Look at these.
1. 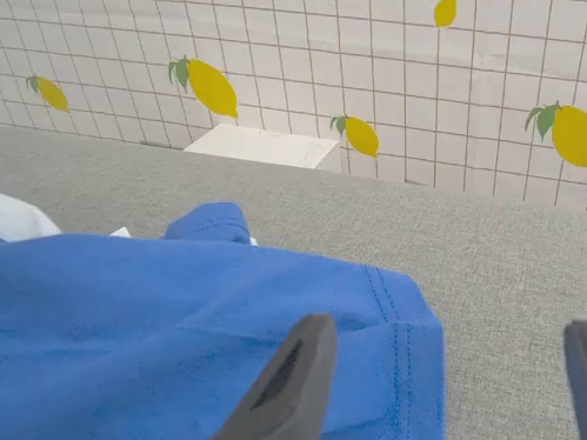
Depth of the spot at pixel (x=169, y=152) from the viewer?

47.3 cm

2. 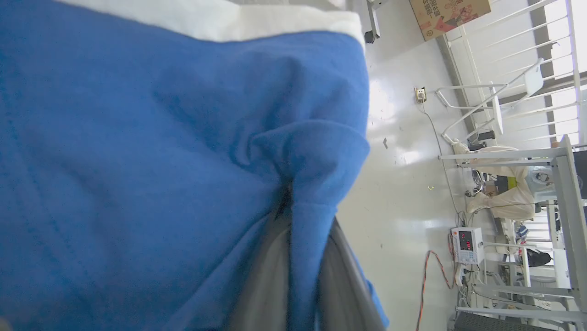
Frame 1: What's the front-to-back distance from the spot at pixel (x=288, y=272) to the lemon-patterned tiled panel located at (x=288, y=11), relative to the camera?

67.1 cm

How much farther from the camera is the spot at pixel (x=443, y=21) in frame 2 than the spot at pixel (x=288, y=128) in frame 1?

78.7 cm

